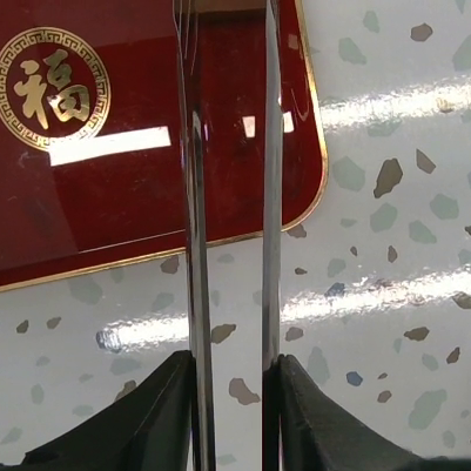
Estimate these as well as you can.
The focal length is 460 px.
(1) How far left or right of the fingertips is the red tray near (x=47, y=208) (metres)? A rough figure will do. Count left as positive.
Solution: 0.10
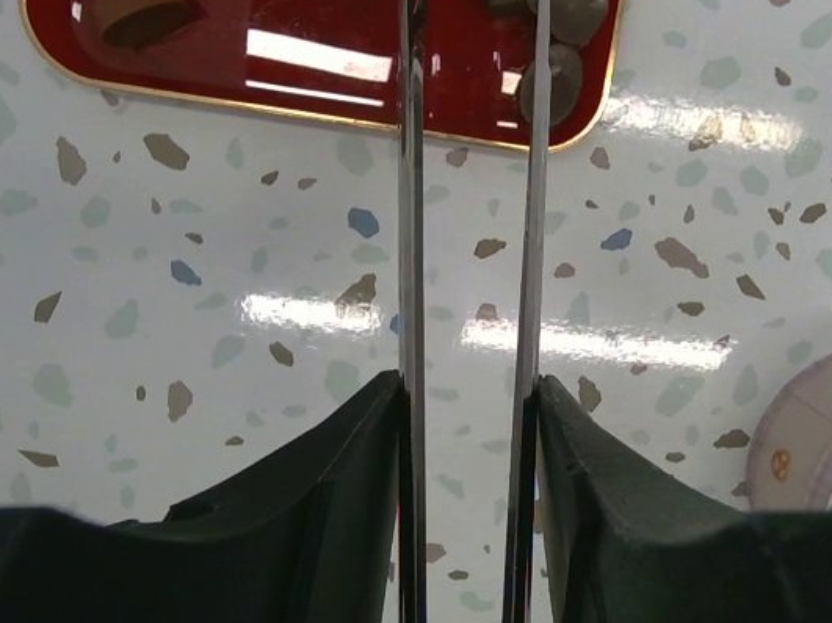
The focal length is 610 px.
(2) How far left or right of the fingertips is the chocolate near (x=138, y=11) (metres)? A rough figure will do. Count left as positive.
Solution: 0.13
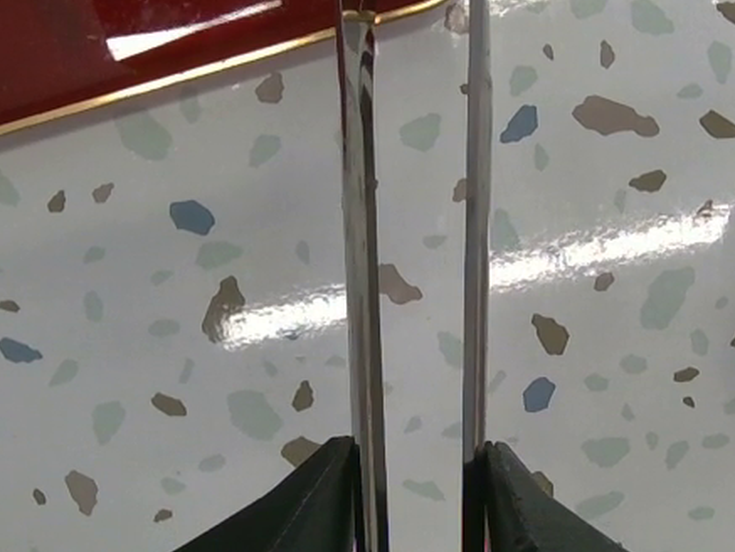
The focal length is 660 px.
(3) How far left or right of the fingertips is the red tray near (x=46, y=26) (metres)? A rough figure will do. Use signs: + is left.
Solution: 0.12
